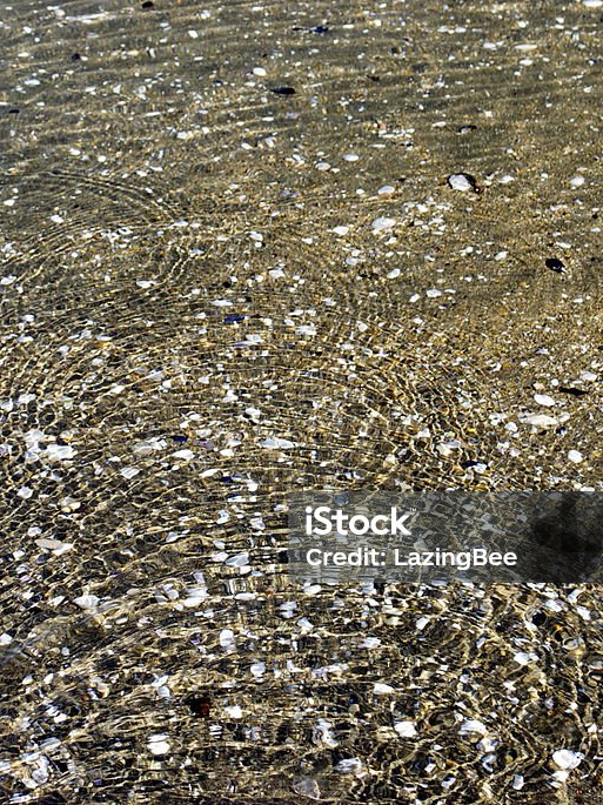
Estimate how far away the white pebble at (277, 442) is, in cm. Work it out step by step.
Edge pixels: (260, 444), (295, 444)
Physical size ~ 13.7 cm
Size in the image = 295 - 260 = 35 px
Focal length ~ 1050 px
Distance = focal length * physical size / size in the image = 1050 * 13.7 / 35 = 411.0 cm
